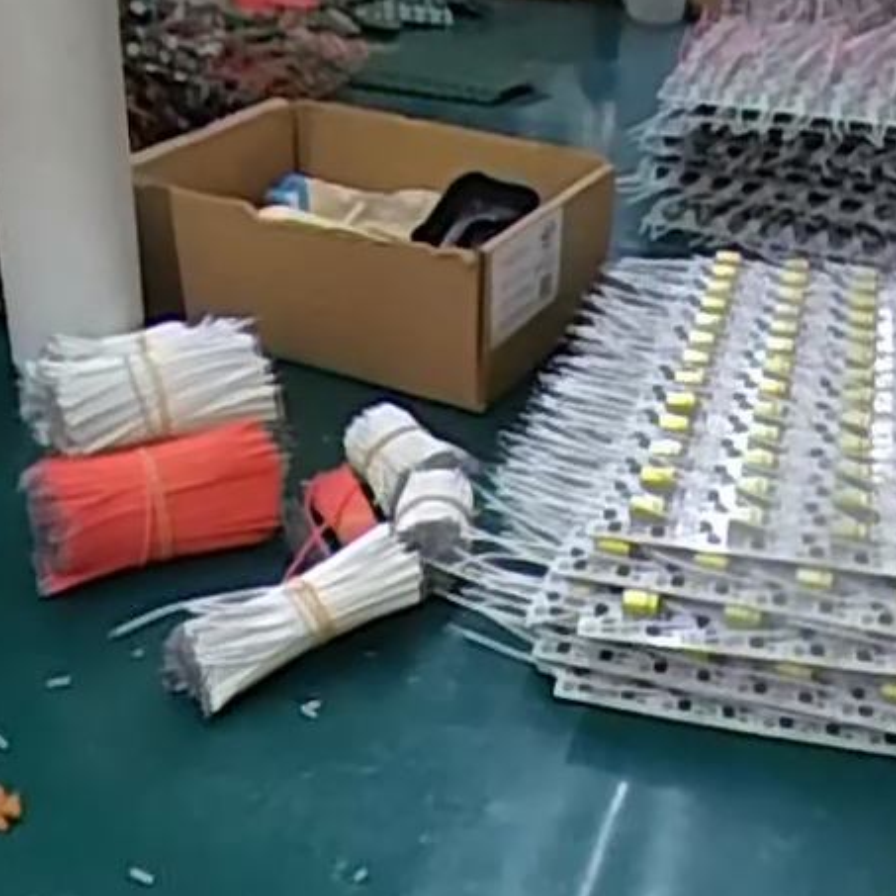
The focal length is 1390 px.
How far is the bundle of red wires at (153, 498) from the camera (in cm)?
54.3
